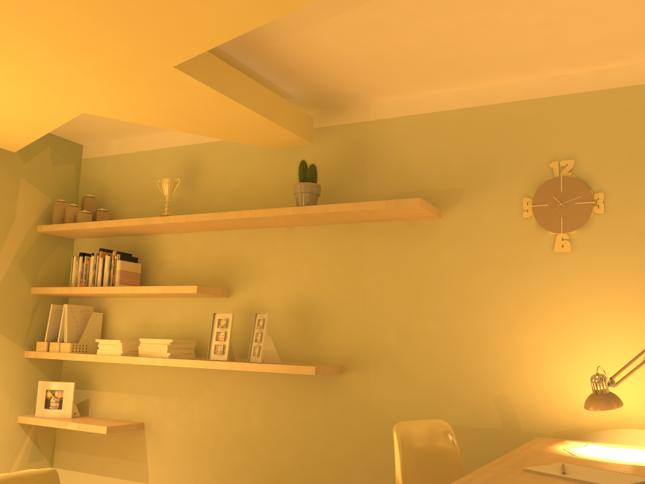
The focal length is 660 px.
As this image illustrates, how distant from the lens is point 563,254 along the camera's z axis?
3.02m

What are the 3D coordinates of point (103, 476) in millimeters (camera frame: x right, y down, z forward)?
(-1361, 1454, 4109)

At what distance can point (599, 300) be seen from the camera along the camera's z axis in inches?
115

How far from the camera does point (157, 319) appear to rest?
162 inches

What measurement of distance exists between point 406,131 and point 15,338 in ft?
8.86

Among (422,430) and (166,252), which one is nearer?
(422,430)

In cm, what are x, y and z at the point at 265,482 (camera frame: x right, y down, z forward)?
(-31, 130, 356)

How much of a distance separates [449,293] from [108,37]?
6.23ft

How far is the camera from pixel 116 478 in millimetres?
4056

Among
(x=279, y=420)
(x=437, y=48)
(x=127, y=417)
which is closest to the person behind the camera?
(x=437, y=48)

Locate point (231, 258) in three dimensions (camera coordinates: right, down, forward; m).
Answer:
(-0.53, 0.10, 3.91)

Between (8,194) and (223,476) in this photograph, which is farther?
(8,194)

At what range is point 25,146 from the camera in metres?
3.87

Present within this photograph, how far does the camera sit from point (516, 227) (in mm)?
3140

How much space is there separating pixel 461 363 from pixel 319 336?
2.59ft

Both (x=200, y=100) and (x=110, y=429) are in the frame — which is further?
(x=110, y=429)

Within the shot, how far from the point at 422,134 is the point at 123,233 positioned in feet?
6.58

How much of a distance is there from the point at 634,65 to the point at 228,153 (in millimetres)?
2266

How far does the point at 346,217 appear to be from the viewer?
134 inches

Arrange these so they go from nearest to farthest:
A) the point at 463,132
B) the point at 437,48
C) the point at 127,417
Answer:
the point at 437,48
the point at 463,132
the point at 127,417

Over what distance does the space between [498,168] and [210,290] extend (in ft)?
5.54

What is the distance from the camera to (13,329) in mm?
4122

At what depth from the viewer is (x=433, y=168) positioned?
3393 millimetres
